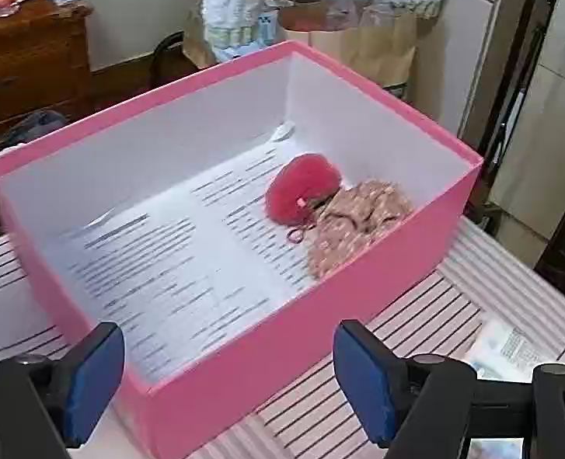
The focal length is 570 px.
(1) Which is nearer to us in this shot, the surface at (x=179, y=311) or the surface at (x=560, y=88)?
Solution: surface at (x=179, y=311)
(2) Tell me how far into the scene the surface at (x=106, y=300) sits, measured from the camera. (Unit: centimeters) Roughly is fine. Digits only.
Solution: 41
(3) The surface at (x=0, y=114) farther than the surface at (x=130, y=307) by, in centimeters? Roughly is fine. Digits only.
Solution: 69
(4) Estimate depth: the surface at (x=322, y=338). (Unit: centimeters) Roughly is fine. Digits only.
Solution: 37
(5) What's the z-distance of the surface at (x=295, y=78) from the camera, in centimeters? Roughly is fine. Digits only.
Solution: 51
